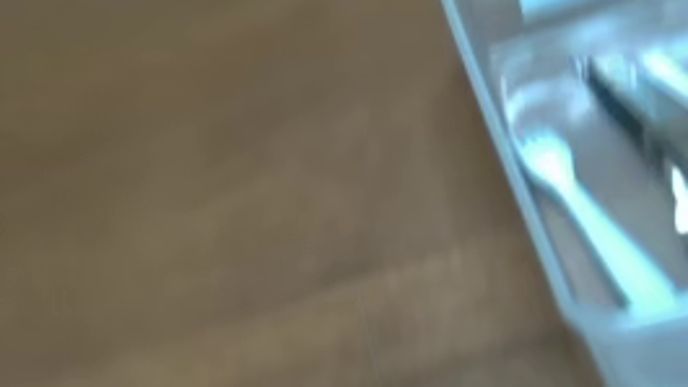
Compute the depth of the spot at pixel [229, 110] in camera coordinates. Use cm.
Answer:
~65.3 cm
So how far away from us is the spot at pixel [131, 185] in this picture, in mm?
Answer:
~630 mm
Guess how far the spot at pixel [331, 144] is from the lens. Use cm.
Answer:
~58.2 cm
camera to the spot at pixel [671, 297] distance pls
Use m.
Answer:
~0.395 m
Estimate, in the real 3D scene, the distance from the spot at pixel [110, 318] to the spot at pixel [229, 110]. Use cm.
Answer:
~19.2 cm
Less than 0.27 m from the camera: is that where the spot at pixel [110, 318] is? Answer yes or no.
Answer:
No
